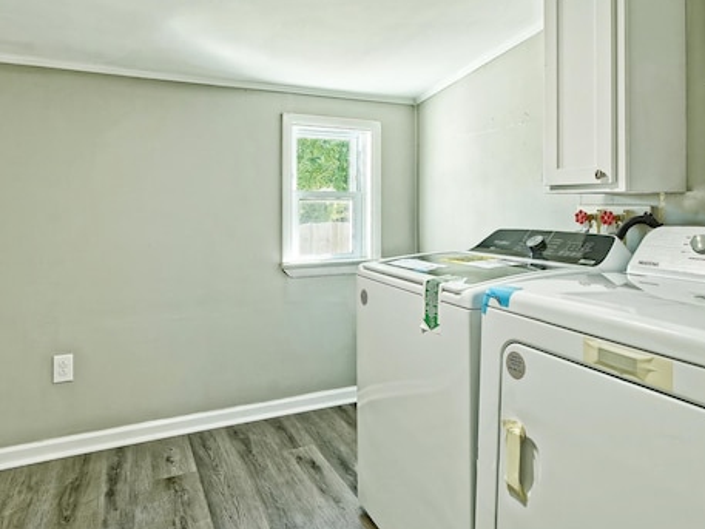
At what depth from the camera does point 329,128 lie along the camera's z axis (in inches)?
115

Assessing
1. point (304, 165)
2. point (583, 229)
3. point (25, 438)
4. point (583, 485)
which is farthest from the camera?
point (304, 165)

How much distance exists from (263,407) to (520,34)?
7.90 ft

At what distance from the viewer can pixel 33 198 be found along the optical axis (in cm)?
221

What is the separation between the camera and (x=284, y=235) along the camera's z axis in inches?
109

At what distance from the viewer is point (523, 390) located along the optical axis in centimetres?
106

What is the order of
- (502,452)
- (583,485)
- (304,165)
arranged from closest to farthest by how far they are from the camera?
(583,485), (502,452), (304,165)

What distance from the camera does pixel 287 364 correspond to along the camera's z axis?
2835mm

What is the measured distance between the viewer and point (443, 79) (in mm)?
2717

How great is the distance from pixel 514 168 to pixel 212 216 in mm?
1640

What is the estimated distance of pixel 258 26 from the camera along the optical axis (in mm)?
1967

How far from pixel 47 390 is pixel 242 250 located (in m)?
1.25

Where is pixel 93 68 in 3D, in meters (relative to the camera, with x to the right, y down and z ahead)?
(-1.33, -1.00, 2.28)

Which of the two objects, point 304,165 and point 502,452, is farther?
point 304,165

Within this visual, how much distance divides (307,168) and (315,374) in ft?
4.31

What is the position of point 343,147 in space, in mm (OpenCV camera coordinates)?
(-68, -772, 3019)

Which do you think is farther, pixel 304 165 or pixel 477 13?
pixel 304 165

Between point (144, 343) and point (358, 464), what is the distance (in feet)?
4.51

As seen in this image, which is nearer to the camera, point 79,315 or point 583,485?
point 583,485

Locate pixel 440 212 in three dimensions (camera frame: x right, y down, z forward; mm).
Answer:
(548, -330, 2909)

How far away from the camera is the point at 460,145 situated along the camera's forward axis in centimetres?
267

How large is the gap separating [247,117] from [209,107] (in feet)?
0.73

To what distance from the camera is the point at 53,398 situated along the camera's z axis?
2283mm
